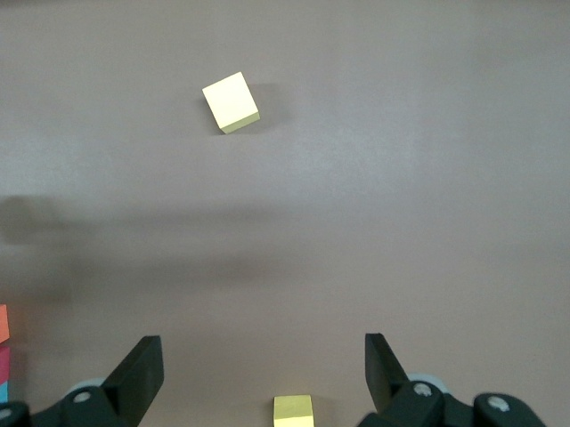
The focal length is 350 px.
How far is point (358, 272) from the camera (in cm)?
57.2
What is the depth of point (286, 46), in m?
0.536
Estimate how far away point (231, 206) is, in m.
0.560
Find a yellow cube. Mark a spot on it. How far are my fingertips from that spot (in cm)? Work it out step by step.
Where the fingertips would meet: pixel (264, 340), depth ~ 16.4 cm
Yellow cube: pixel (292, 411), depth ~ 55.3 cm
Ahead = object depth - fingertip depth = 55.3 - 16.4 = 38.9 cm
Right of the fingertips ~ 2.0 cm
Down from the fingertips ~ 25.9 cm
Distance = sqrt(ahead**2 + right**2 + down**2) = sqrt(38.9**2 + 2.0**2 + 25.9**2) = 46.8 cm
